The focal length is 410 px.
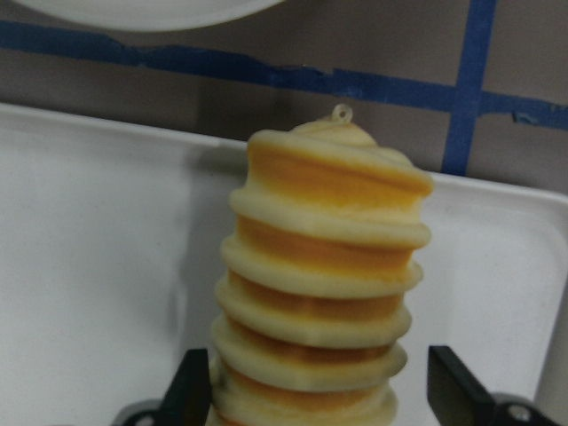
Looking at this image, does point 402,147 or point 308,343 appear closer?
point 308,343

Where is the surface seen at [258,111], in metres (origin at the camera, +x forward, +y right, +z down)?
(0.157, -0.010, -0.039)

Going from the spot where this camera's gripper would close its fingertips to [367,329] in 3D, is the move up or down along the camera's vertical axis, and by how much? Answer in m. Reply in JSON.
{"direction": "up", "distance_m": 0.024}

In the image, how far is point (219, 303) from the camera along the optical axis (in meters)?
0.132

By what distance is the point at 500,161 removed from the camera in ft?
0.525

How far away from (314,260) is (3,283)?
0.132 m

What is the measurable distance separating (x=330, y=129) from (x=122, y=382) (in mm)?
135

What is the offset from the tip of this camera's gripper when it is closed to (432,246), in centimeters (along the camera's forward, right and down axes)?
(0.3, 4.6, -4.4)

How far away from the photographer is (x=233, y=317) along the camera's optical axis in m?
0.127

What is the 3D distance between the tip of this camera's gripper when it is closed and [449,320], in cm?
5.7

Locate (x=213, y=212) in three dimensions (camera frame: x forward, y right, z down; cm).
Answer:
(16.1, -2.8, 0.0)

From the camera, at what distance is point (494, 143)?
0.521ft

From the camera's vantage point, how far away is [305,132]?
123 mm

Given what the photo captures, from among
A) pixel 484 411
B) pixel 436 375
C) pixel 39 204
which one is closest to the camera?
pixel 484 411

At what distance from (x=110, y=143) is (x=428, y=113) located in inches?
4.77

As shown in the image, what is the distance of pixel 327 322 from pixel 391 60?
9.9cm

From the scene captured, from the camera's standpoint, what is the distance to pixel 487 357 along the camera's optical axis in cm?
17.0

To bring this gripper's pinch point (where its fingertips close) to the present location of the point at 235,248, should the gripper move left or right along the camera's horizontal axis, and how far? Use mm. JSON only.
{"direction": "left", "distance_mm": 27}

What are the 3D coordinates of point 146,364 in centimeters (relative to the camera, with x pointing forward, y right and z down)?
(17.0, -5.7, 6.3)

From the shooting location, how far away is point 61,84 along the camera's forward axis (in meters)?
0.155

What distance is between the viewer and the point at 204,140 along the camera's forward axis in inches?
5.98

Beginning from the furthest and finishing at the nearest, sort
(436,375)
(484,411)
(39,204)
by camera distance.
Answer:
(39,204) > (436,375) > (484,411)

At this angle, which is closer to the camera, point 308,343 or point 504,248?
point 308,343

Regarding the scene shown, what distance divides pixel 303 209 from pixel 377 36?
8.1cm

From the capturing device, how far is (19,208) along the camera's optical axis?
16.0cm

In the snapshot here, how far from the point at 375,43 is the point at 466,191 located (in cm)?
6.5

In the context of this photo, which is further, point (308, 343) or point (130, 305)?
point (130, 305)
